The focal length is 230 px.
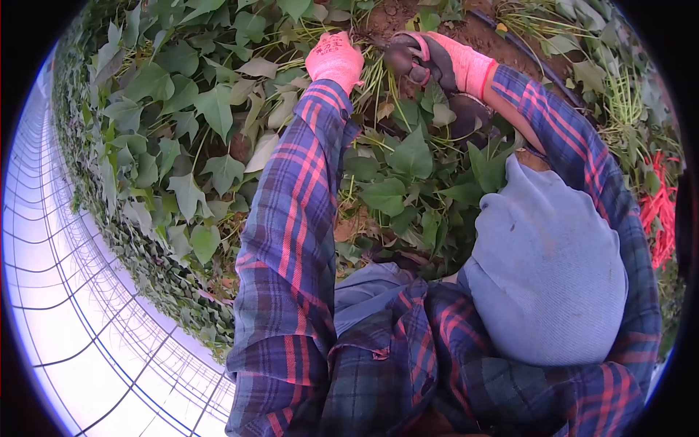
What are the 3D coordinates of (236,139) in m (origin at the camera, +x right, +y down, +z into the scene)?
(-0.350, -0.268, 0.597)

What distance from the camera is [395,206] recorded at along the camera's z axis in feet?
0.969

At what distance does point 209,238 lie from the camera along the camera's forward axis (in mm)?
403

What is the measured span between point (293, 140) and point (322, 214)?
0.285ft

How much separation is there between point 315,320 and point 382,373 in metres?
0.075

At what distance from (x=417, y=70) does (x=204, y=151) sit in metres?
0.557

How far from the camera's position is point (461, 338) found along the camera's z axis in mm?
135

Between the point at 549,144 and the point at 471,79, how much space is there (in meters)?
0.130

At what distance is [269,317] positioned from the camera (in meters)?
0.156

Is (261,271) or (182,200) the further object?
(182,200)

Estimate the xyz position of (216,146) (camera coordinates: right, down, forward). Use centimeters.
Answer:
(-38.4, -23.1, 53.6)

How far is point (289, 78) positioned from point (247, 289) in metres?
0.355

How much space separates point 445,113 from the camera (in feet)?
0.944

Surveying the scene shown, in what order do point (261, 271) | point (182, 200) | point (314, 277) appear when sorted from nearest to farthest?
point (261, 271)
point (314, 277)
point (182, 200)

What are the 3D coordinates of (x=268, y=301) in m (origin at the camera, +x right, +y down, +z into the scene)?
(-0.065, 0.060, 0.166)

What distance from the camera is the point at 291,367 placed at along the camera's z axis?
14.8cm

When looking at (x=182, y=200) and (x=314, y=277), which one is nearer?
(x=314, y=277)

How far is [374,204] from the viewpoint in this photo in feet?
0.979

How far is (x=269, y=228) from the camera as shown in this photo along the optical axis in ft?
0.626

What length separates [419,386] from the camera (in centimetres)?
13.5

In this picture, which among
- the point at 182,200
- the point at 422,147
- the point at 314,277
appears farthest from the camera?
the point at 182,200

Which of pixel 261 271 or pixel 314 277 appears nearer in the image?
pixel 261 271

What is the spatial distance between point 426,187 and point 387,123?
6.97 inches
